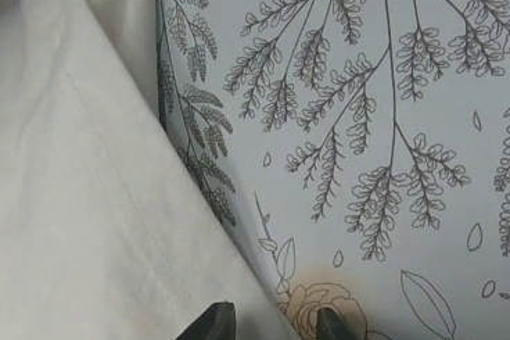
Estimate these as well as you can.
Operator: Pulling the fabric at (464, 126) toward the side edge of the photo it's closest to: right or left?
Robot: right
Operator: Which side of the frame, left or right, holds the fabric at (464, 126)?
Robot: right
